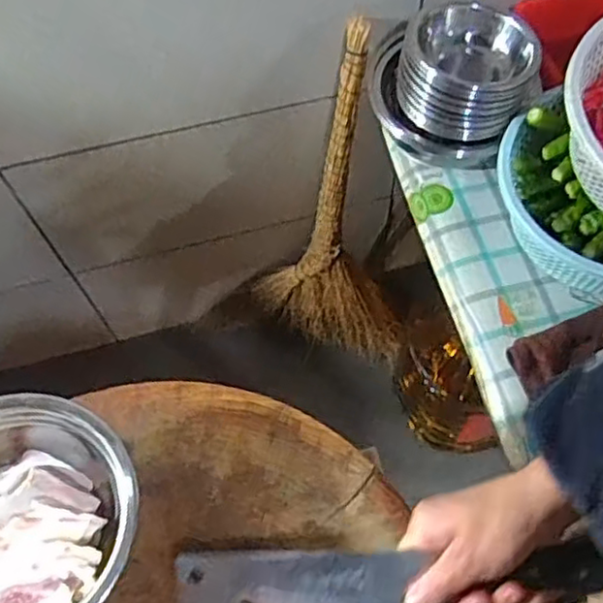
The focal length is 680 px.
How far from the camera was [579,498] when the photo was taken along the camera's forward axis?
0.38m

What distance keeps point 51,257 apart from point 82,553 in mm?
794

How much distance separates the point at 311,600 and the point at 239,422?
135mm

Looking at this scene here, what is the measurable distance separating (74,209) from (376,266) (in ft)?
1.89

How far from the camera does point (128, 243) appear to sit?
1.18 metres

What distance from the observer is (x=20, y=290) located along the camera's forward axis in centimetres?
121.7

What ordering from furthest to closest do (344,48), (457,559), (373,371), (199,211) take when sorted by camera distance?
(373,371) > (199,211) > (344,48) > (457,559)

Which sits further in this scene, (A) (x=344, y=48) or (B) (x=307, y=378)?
(B) (x=307, y=378)

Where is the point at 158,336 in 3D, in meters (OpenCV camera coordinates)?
(-0.296, 0.074, 1.431)

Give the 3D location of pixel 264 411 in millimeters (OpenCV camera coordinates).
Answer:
(-27, 83, 510)

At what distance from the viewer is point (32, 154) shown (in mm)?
934

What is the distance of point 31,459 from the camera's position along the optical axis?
1.590 ft

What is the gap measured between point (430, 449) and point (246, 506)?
89.3 centimetres

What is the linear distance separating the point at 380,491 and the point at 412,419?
82.1cm

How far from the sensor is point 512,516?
1.290ft

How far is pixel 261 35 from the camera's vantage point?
0.88 m

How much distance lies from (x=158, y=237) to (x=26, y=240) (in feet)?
0.68

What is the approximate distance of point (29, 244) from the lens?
3.652ft

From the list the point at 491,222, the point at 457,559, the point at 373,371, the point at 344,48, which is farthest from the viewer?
the point at 373,371

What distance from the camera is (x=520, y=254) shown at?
816 millimetres

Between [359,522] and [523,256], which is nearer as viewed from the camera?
[359,522]

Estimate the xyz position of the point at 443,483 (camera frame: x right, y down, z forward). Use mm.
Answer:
(263, 335, 1229)
